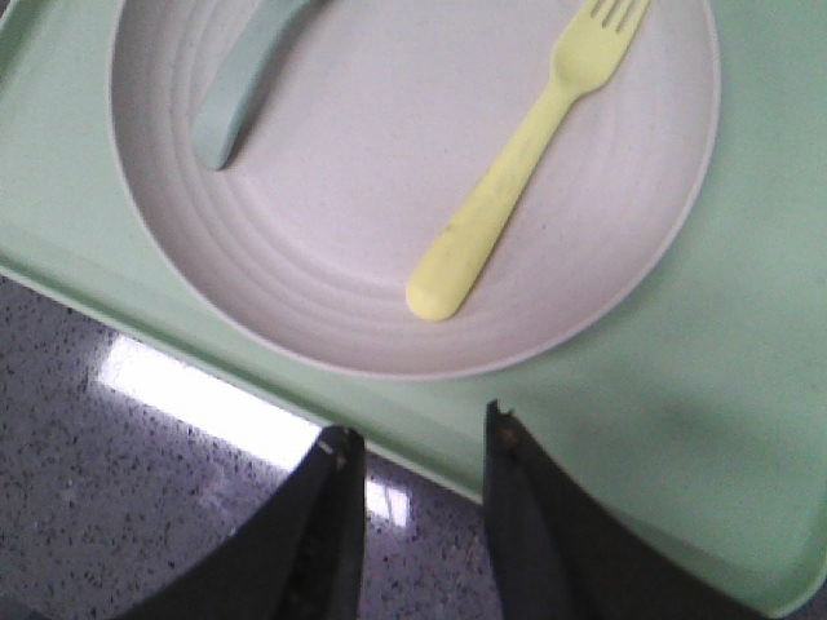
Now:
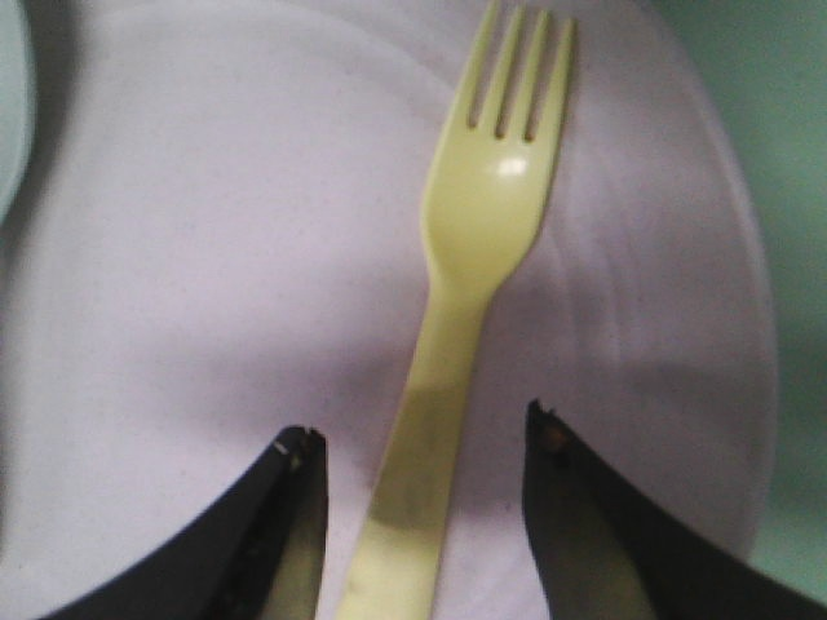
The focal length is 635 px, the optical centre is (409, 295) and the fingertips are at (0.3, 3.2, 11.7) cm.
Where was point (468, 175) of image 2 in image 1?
[582, 38]
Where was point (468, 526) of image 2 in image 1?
[518, 230]
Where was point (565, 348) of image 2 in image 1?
[603, 148]
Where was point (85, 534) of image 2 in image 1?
[296, 166]
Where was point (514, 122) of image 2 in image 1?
[613, 21]
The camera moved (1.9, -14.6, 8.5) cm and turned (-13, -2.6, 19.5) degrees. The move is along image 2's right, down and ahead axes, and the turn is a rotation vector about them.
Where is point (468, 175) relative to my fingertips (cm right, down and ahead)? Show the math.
Match in image 1: (582, 38)
Lens distortion: small
With the camera's turn undone = (582, 38) rotated by (13, 2.6, -19.5) degrees = (502, -210)
Parallax in y = -210 - 175 = -385 px
Pixels from centre = -210 - 295 = -505 px
Depth = (focal length · move down - pixels from centre · move ahead) / parallax = (635 · (-14.6) - (-505) · 8.5) / (-385) = (-9271 - (-4292.5)) / (-385) = -4978.5 / (-385) = 12.9 cm
Right of the camera = (x - centre x) · depth / focal length = (468 - 409) · 12.9 / 635 = 1.2 cm
Down from the camera = (y - centre y) · depth / focal length = (175 - 295) · 12.9 / 635 = -2.4 cm
Offset = (right, down, depth) - fingertips = (1.2, -2.4, 12.9) - (0.3, 3.2, 11.7) = (0.9, -5.6, 1.2) cm
Between the fingers? no
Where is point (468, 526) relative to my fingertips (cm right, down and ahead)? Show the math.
Match in image 1: (518, 230)
Lens distortion: small
With the camera's turn undone = (518, 230) rotated by (13, 2.6, -19.5) degrees = (499, 39)
Parallax in y = 39 - 526 = -487 px
Pixels from centre = 39 - 295 = -256 px
Depth = (focal length · move down - pixels from centre · move ahead) / parallax = (635 · (-14.6) - (-256) · 8.5) / (-487) = (-9271 - (-2176)) / (-487) = -7095 / (-487) = 14.6 cm
Right of the camera = (x - centre x) · depth / focal length = (468 - 409) · 14.6 / 635 = 1.4 cm
Down from the camera = (y - centre y) · depth / focal length = (526 - 295) · 14.6 / 635 = 5.3 cm
Offset = (right, down, depth) - fingertips = (1.4, 5.3, 14.6) - (0.3, 3.2, 11.7) = (1.1, 2.1, 2.9) cm
Between the fingers? no
